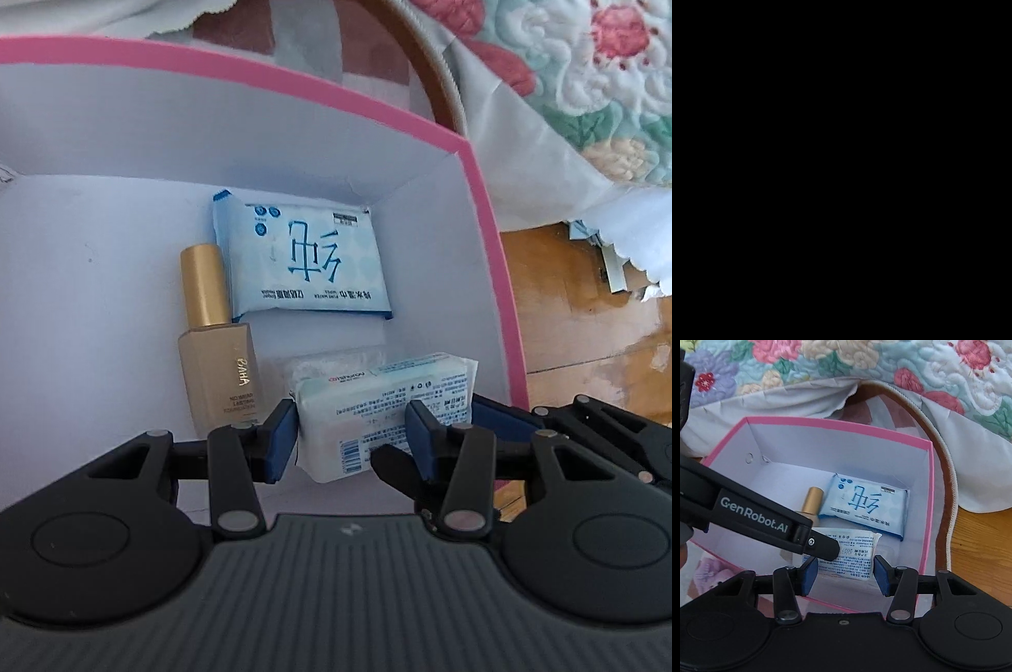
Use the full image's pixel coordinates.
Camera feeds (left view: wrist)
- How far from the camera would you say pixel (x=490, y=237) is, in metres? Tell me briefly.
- Close to 0.210 metres.
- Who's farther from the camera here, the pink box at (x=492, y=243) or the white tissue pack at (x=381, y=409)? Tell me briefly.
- The pink box, I'd say.
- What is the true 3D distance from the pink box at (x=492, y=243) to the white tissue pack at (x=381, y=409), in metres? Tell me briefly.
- Around 0.124 metres, point to point.
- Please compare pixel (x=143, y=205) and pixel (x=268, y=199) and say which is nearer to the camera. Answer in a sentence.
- The nearer one is pixel (x=143, y=205).
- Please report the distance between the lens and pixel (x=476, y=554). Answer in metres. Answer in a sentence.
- That's 0.051 metres.
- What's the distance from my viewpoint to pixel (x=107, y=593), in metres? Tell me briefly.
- Roughly 0.041 metres from the viewpoint.
